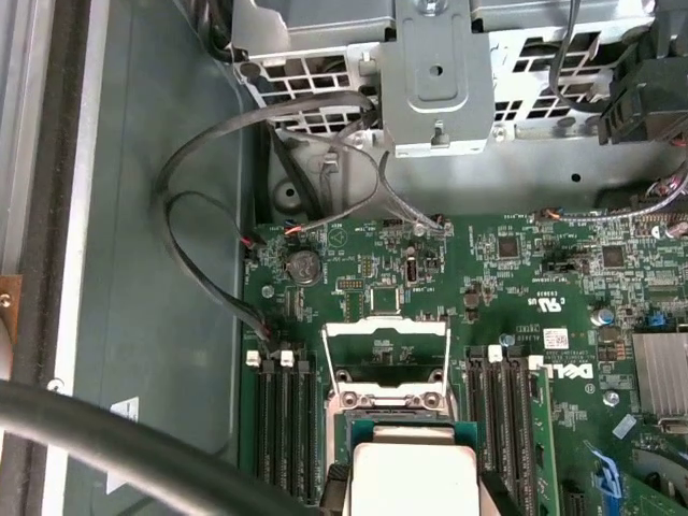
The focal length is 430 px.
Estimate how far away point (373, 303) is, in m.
0.257
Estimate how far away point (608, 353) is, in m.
0.234
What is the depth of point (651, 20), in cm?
18.3
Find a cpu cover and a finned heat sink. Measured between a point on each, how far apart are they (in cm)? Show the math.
Cpu cover: pixel (387, 324), depth: about 20.2 cm
Finned heat sink: pixel (661, 371), depth: about 21.9 cm
Gap in the image plane: about 14.7 cm
Depth gap = 21.9 - 20.2 = 1.7 cm
Total distance = sqrt(gap in the image plane^2 + depth gap^2) = sqrt(14.7^2 + 1.7^2) = 14.8 cm
